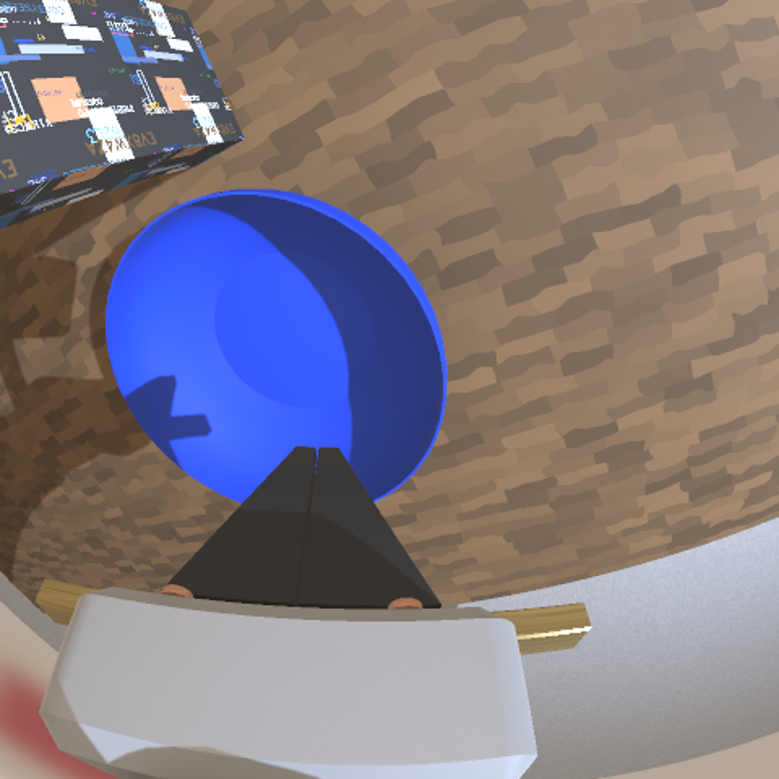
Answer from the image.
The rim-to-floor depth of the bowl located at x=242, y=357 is 45 mm.
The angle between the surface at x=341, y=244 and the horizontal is 34°.
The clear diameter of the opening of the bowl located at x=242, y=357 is 151 mm.
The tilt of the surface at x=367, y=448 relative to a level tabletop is 46°.
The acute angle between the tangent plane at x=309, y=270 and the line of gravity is 90°.
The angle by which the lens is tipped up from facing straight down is 33°.
